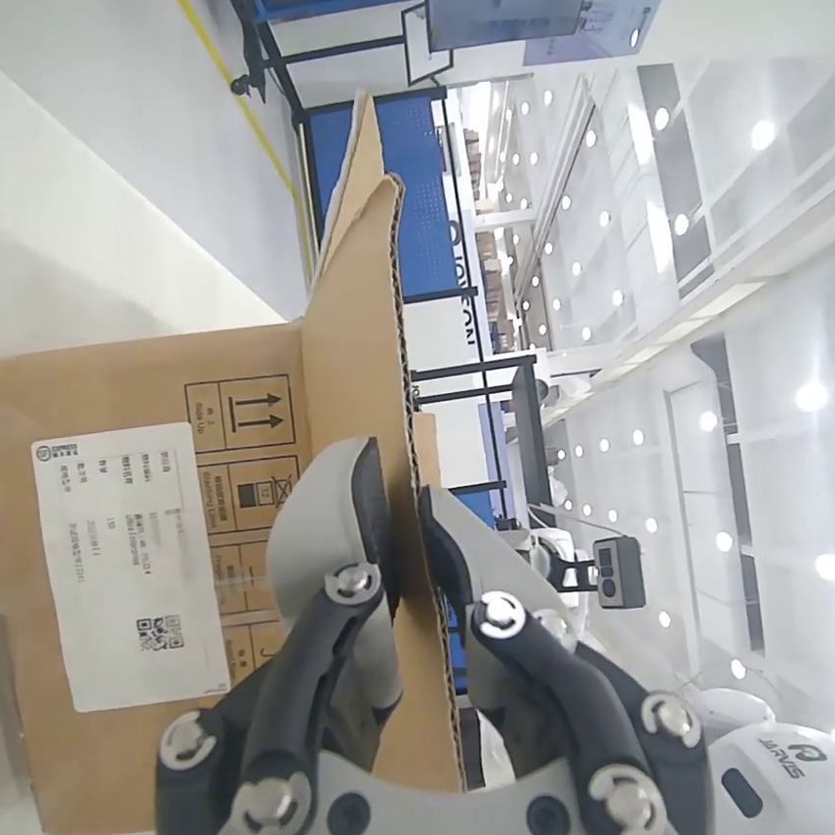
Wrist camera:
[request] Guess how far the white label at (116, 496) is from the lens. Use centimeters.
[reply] 21.2cm
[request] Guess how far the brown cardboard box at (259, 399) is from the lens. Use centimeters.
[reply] 22.2cm
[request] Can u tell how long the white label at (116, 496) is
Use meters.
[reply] 0.130m
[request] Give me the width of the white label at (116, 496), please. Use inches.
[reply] 3.0in
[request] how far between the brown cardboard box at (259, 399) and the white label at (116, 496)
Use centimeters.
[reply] 7.9cm
